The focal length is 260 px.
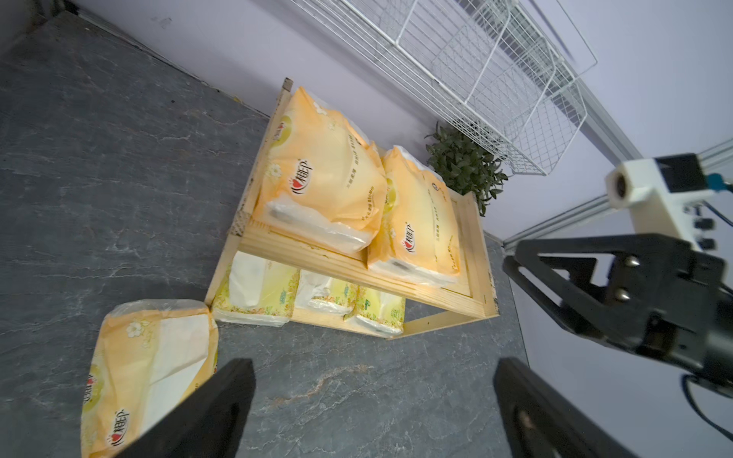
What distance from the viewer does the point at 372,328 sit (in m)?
0.414

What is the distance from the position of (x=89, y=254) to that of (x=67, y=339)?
0.291ft

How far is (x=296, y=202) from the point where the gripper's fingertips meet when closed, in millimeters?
132

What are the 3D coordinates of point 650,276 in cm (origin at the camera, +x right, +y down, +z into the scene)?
(16.3, 2.7, 14.8)

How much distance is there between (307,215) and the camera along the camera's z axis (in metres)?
0.197

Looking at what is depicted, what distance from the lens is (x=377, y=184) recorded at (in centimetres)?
24.1

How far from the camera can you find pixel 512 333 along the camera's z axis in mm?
712

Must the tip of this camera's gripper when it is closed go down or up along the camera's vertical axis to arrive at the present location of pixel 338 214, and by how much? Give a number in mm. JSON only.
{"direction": "up", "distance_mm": 59}

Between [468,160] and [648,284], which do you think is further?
[468,160]

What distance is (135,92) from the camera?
40.8cm

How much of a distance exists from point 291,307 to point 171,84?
0.423m

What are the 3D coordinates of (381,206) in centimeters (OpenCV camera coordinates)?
(1.1, -1.7, 23.7)

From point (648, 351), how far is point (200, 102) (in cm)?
63.0

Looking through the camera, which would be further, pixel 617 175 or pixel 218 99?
pixel 218 99

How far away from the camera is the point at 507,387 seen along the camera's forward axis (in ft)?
0.284

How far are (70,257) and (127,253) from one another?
48 mm

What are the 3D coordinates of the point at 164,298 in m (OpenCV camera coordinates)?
(-0.259, 0.087, 0.326)

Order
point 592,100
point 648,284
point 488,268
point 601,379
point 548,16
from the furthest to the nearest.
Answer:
point 601,379 > point 592,100 > point 548,16 > point 488,268 > point 648,284

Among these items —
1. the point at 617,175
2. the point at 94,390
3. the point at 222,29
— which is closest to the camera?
the point at 617,175

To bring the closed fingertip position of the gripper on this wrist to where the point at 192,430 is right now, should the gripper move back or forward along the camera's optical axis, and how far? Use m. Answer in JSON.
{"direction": "back", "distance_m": 0.030}

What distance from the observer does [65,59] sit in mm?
370

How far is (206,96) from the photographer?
0.476 m

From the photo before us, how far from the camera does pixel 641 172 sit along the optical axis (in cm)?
19.2

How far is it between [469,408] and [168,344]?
21.14 inches

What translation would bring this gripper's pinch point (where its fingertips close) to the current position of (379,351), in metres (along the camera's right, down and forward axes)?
(0.019, 0.162, 0.368)

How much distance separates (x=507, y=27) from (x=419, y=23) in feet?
0.430

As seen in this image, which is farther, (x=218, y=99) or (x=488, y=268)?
(x=218, y=99)
